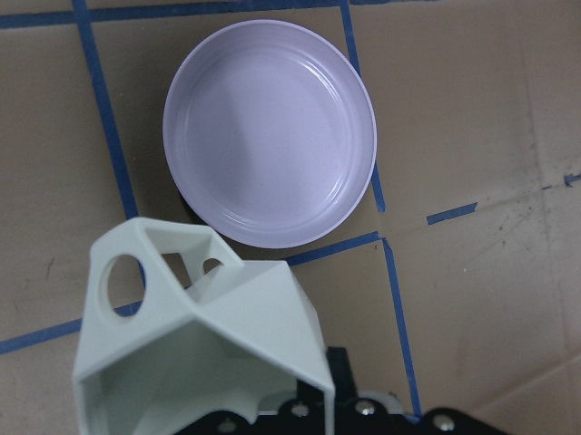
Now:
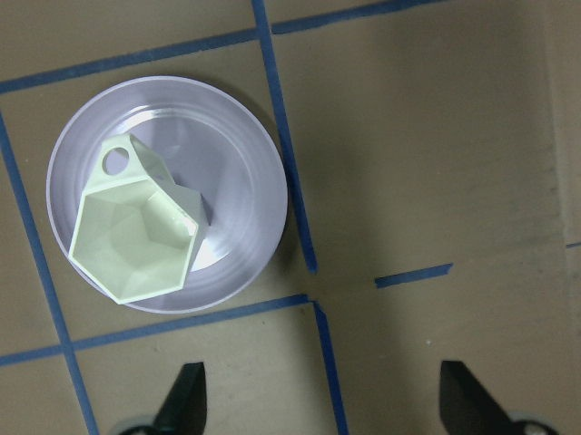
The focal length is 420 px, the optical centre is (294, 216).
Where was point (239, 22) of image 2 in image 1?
out of view
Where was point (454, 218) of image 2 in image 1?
[476, 166]
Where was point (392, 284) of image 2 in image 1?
[438, 220]
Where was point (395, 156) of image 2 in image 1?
[437, 113]
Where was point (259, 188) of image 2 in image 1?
[343, 133]
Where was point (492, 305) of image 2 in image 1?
[503, 236]
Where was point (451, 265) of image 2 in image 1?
[476, 204]
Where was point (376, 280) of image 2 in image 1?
[427, 218]
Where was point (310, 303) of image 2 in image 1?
[380, 240]
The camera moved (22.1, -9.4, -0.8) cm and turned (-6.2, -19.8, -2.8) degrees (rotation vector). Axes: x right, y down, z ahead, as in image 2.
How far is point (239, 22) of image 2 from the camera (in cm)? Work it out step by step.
Same point in image 1: out of view, so can't triangulate
Estimated depth ~ 35.5 cm
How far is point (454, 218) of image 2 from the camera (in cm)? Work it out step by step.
Same point in image 1: (476, 166)
Lens distortion: small
Corrected for the turn = (476, 166) rotated by (6.2, 19.8, 2.8) degrees = (700, 115)
Disparity in x = 700 - 454 = 246 px
Pixels from centre = 700 - 294 = 406 px
Depth = (focal length * move right - pixels from centre * move ahead) / disparity = (420 * 22.1 - 406 * (-0.8)) / 246 = (9282 - (-324.8)) / 246 = 9606.8 / 246 = 39.1 cm
